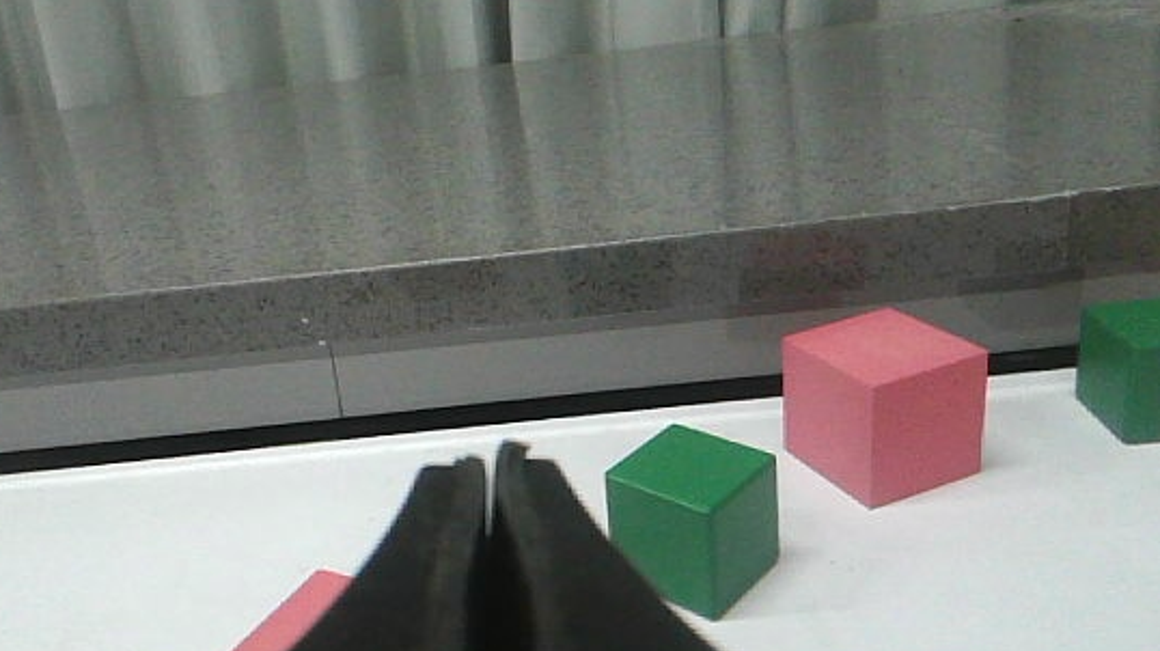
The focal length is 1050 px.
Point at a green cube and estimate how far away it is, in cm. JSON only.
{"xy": [697, 514], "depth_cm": 38.9}
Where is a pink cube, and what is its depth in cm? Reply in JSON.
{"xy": [887, 404], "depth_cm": 44.0}
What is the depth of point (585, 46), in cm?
117.9
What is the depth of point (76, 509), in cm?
53.7
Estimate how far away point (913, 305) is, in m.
0.539
